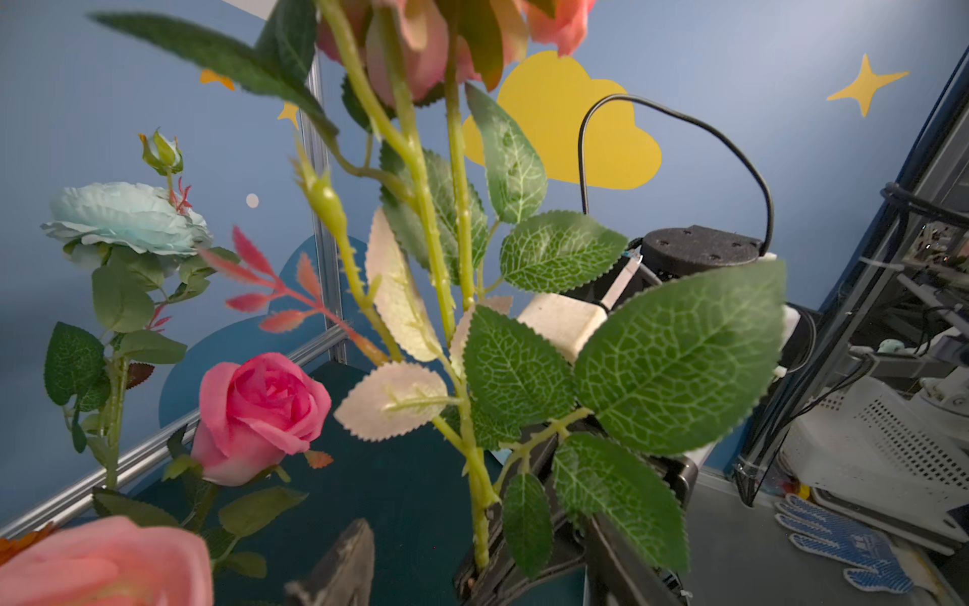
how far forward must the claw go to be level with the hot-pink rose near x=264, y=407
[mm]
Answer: Around 59 mm to go.
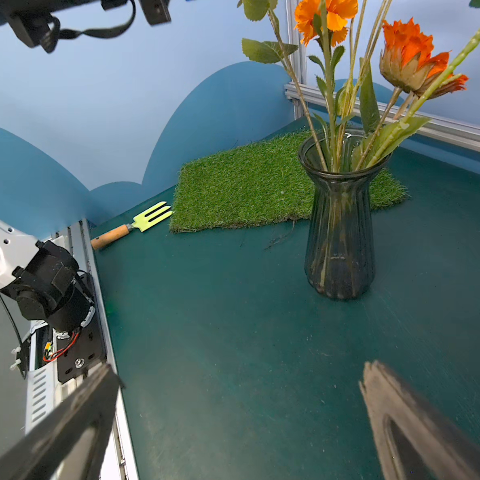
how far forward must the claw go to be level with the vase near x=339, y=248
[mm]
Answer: Around 252 mm to go.
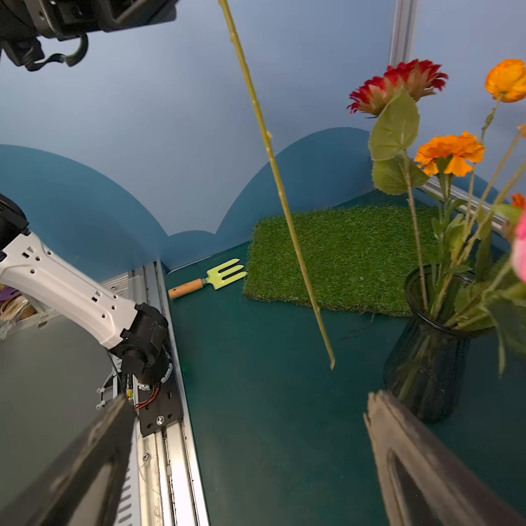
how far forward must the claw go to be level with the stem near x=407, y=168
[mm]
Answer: Around 306 mm to go.
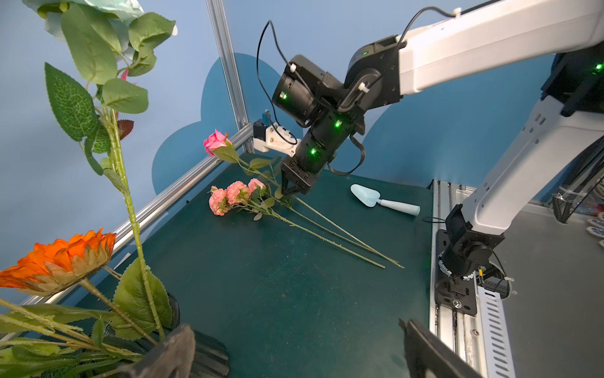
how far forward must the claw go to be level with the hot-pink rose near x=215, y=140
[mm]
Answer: Around 367 mm to go.
